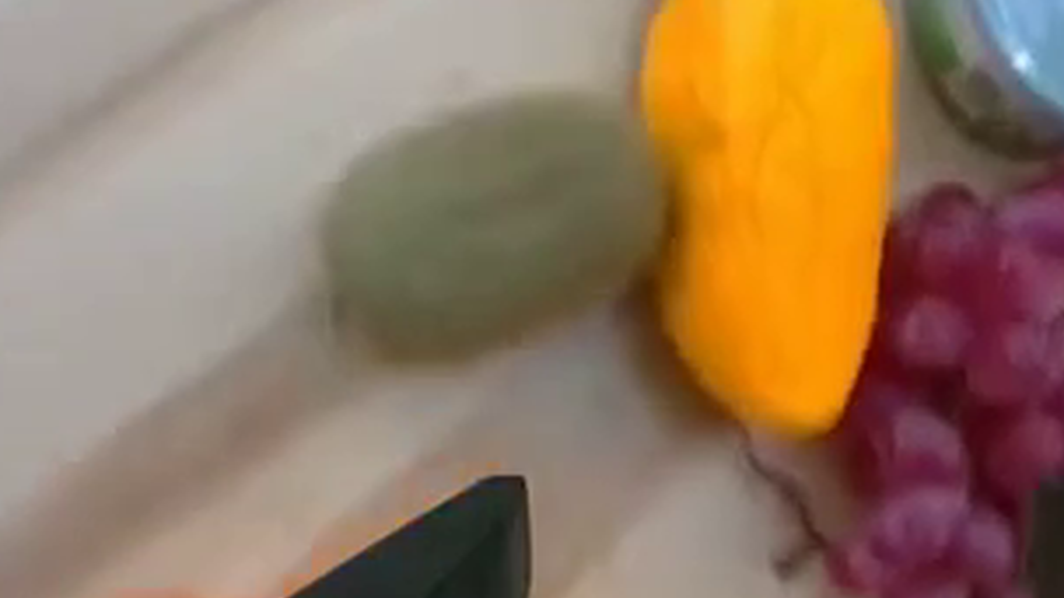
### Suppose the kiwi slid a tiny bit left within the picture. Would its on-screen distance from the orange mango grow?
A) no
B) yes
B)

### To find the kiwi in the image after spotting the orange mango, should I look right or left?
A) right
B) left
B)

